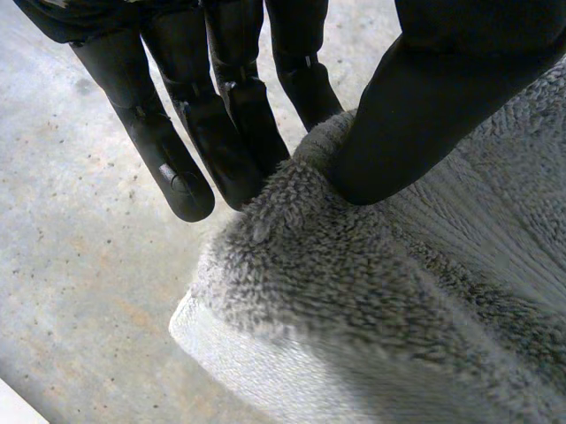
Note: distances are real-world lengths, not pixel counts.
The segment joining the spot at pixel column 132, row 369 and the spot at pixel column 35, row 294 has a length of 9.6 inches.
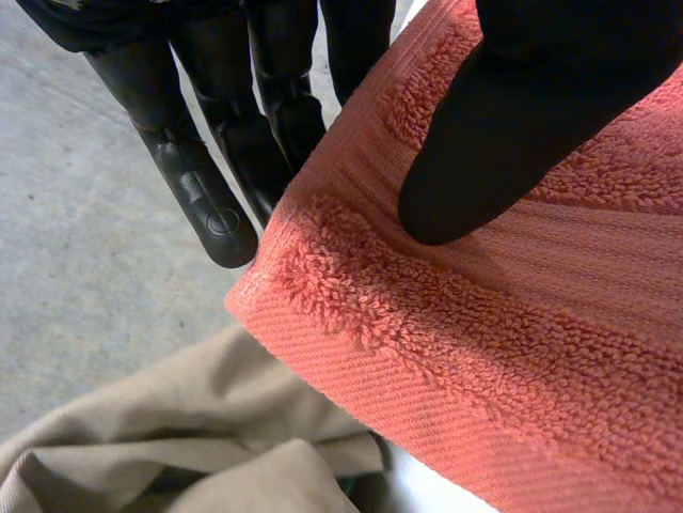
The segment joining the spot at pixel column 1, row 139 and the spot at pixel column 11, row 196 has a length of 2.5 inches.
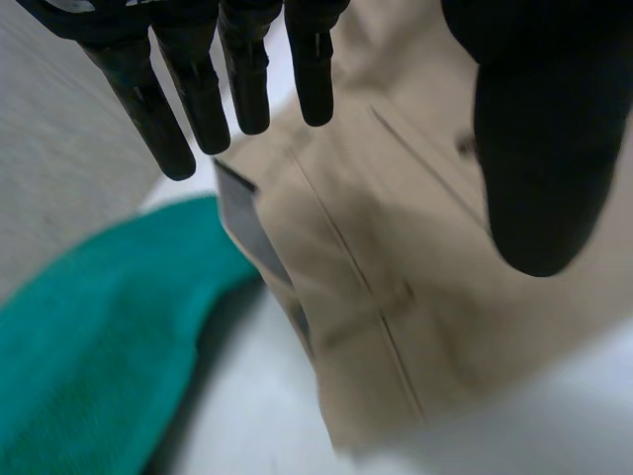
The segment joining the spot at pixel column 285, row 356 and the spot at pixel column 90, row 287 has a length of 6.1 inches.
